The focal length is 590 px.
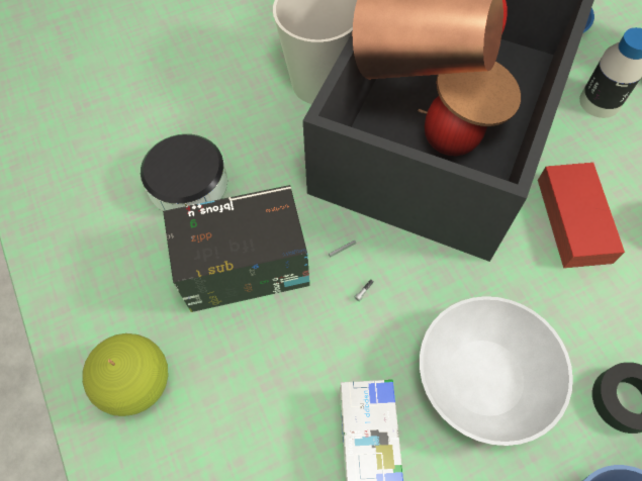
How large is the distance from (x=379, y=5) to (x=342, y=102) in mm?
97

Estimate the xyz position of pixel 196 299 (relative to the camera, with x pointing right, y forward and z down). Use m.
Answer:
(-0.115, 0.540, 0.055)

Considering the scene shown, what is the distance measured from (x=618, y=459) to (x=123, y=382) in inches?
16.63

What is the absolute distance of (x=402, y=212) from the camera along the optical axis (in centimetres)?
57.6

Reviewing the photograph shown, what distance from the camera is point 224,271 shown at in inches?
19.81

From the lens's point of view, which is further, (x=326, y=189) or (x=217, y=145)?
(x=217, y=145)

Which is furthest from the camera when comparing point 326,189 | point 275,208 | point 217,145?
point 217,145

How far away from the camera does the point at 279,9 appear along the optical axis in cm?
61.3

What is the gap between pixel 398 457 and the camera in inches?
18.33

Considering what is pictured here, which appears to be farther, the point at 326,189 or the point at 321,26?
the point at 321,26

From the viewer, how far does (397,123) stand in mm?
662

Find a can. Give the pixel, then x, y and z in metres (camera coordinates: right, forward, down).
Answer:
[183,172], at (-0.139, 0.596, -0.069)

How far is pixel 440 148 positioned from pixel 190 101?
29.0 cm

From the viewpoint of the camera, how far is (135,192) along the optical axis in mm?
627

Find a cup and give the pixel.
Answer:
(425, 28)

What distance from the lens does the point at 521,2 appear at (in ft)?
2.189

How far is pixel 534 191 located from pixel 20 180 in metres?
0.548

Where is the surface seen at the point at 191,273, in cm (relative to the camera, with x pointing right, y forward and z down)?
(-11.1, 50.2, 2.8)

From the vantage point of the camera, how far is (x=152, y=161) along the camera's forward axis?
60.3 centimetres
